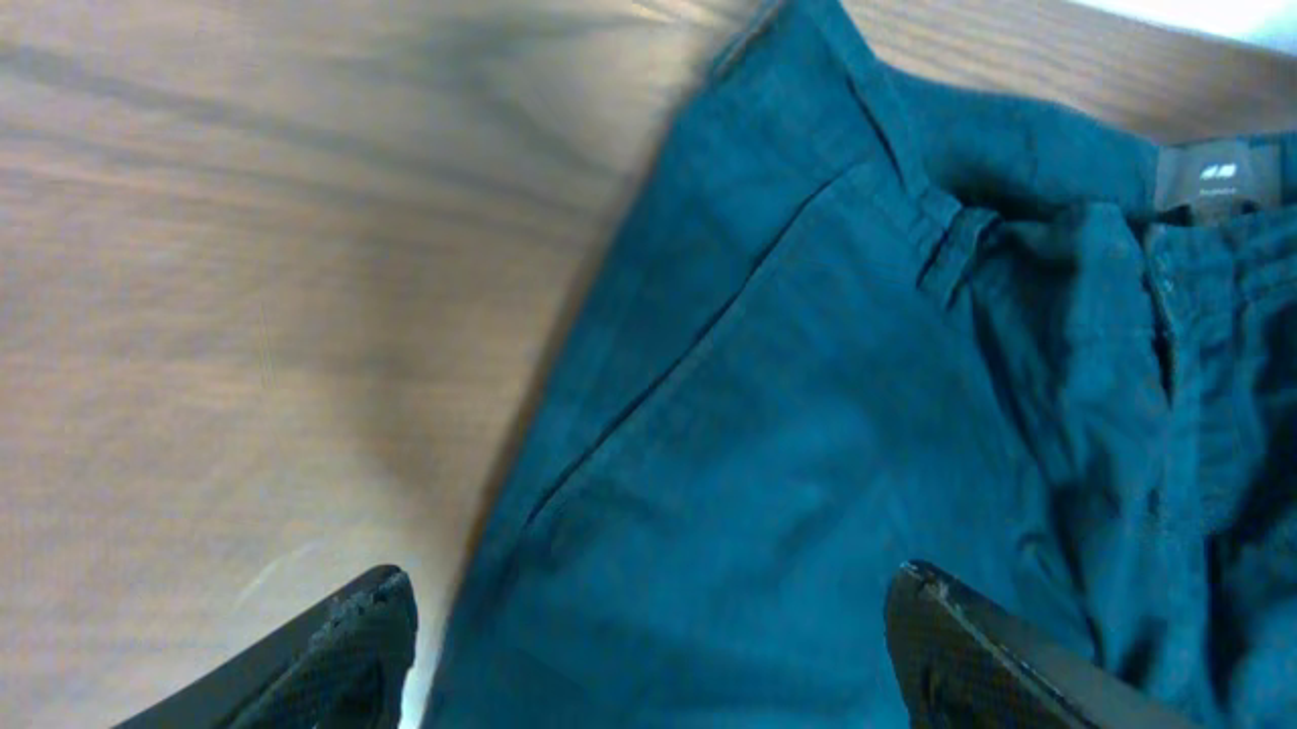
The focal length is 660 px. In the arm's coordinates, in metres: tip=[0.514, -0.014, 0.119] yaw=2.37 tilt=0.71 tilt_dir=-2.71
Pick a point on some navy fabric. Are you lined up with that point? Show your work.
Navy fabric: at (917, 357)
Where the gripper would land if lowered vertically: (534, 543)
Gap right in the image: about 0.145 m
Gap up in the image: about 0.070 m
Image right, in the arm's axes = (cos(yaw), sin(yaw)) = (cos(2.37), sin(2.37)) = (-0.717, 0.697)
Image up, in the arm's axes = (-sin(yaw), cos(yaw)) = (-0.697, -0.717)
Move = gap right * image right + gap up * image up = 0.145 * (-0.717, 0.697) + 0.070 * (-0.697, -0.717) = (-0.153, 0.051) m
Goal = tip + move = (0.514, -0.014) + (-0.153, 0.051) = (0.361, 0.037) m
Length of the move = sqrt((-0.153)^2 + 0.051^2) = 0.161 m
Lined up (within 0.02 m)? 0.161 >= 0.02, so no
